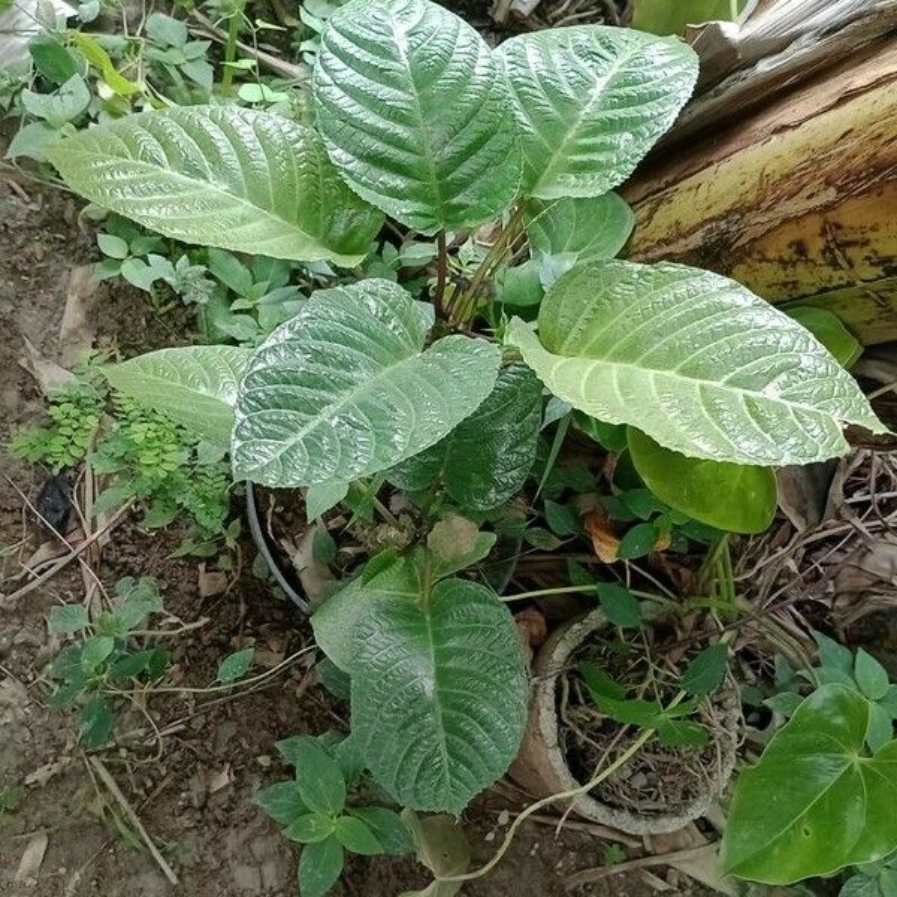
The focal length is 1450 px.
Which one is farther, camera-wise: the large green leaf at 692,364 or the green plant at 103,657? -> the green plant
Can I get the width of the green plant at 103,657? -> 0.084 meters
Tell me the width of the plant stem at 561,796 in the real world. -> 0.005 meters
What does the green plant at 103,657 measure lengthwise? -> 0.120 meters
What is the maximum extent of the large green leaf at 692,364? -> 0.208 meters
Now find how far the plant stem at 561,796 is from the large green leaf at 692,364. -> 0.370 meters
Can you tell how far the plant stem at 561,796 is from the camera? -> 1.010 meters
